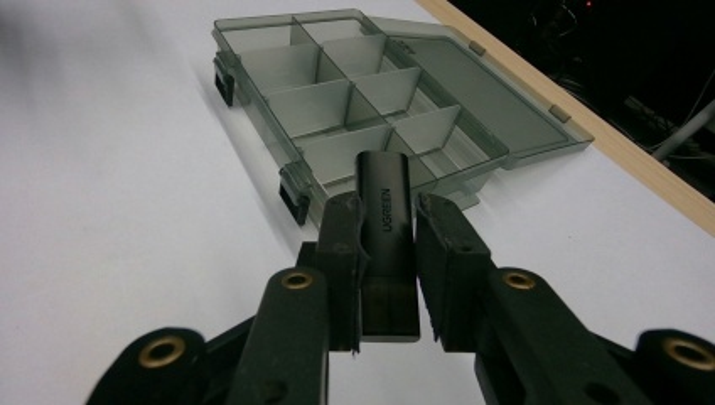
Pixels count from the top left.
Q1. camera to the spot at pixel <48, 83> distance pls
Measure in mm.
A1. 256

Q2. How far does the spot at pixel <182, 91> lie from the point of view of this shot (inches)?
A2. 10.9

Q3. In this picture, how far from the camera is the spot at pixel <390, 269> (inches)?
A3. 3.4

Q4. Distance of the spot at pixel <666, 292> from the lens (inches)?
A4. 9.5

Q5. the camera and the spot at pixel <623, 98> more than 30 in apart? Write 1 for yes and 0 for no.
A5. 1

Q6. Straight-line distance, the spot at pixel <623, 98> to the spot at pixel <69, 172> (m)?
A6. 1.905

